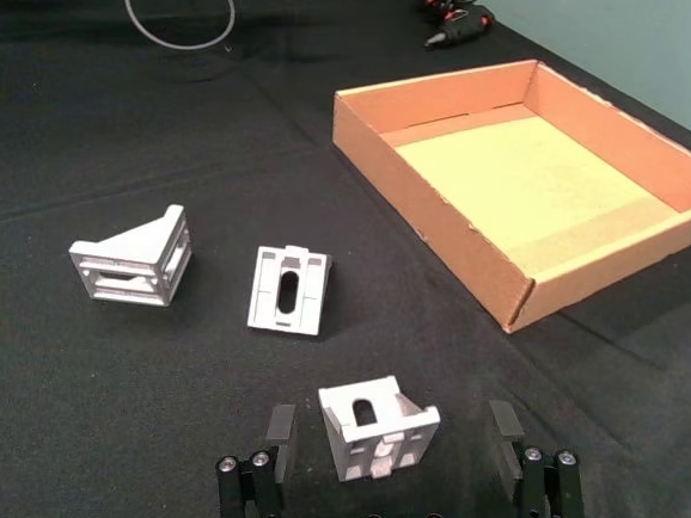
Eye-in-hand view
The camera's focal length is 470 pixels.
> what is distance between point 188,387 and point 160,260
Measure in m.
0.059
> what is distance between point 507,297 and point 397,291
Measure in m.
0.058
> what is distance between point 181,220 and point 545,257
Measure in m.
0.213
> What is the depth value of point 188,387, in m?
0.210
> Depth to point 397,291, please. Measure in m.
0.259
